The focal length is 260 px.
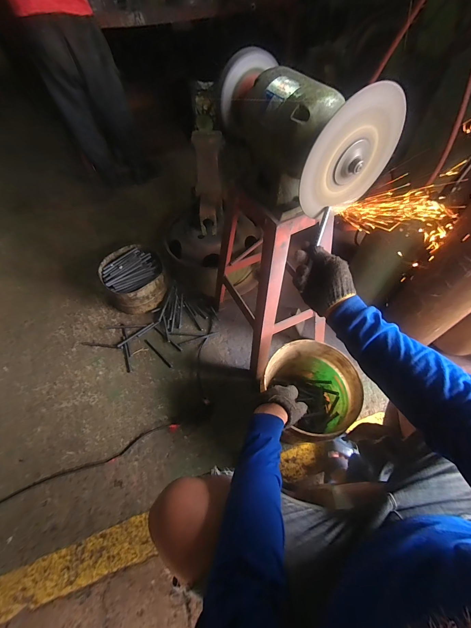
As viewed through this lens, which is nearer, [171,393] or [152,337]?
[171,393]

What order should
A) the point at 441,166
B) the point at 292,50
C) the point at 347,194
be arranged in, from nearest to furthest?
1. the point at 347,194
2. the point at 441,166
3. the point at 292,50

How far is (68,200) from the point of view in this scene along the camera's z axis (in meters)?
1.847

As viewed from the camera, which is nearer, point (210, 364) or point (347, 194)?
point (347, 194)

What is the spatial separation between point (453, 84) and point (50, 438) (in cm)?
165.2

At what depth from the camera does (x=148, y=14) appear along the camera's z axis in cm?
162.6

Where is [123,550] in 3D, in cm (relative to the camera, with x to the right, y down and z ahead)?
(-34.5, 72.9, 81.0)

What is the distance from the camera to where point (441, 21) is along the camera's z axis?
3.589 feet

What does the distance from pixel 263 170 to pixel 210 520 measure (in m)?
0.723

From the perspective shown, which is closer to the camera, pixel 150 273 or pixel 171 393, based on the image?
pixel 171 393

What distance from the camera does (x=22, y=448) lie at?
1.008 metres

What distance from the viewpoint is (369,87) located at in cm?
38.2

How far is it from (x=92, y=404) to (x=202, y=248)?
31.47 inches

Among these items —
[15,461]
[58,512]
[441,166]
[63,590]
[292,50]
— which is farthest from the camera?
[292,50]

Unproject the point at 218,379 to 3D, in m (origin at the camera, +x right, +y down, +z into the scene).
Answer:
(-0.072, 0.274, 1.092)

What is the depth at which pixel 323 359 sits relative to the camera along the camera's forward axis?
35.37 inches

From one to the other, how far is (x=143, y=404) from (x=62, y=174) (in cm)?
191.6

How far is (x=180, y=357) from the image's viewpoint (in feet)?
3.797

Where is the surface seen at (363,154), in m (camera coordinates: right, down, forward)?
(0.230, -0.287, 0.473)

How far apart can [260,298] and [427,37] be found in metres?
1.440

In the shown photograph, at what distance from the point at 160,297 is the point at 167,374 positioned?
0.386 metres

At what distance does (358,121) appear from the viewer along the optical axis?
1.372 ft

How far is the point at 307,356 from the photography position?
94.0 centimetres
